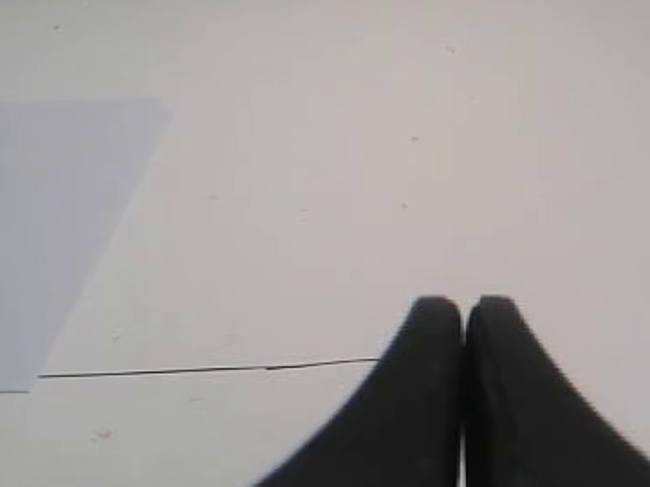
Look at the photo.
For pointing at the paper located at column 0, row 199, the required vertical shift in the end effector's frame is down.
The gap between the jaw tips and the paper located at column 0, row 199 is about 39.0 cm.
